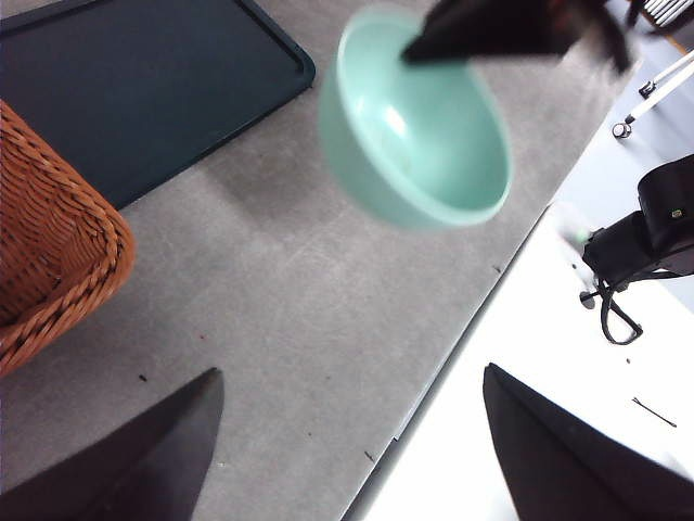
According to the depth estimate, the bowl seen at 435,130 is 34.8cm from the camera.
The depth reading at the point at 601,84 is 70.9cm.
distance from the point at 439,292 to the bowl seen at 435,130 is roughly 14.6cm
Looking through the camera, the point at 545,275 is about 49.5cm away.
